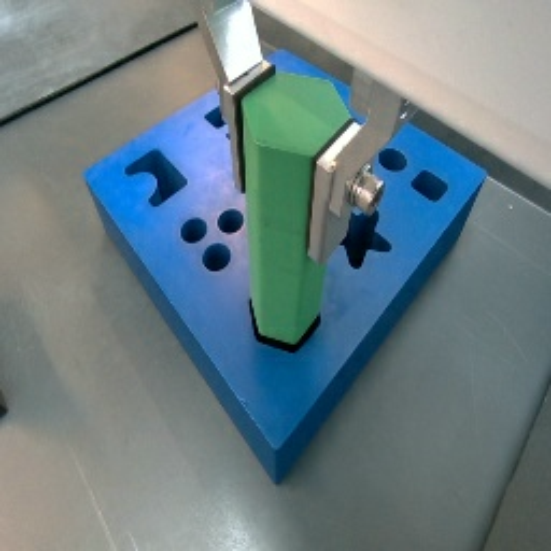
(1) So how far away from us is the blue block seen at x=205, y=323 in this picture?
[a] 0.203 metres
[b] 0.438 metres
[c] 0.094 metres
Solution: [a] 0.203 metres
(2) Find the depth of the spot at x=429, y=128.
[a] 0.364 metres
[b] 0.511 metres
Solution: [a] 0.364 metres
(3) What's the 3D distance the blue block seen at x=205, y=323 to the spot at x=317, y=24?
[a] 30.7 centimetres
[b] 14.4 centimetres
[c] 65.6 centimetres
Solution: [b] 14.4 centimetres
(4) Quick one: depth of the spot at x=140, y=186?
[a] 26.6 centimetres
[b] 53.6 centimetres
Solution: [a] 26.6 centimetres
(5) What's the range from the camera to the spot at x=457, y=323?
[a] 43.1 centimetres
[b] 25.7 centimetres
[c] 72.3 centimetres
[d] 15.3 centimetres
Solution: [b] 25.7 centimetres
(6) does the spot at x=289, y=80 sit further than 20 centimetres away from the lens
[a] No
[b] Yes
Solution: [a] No
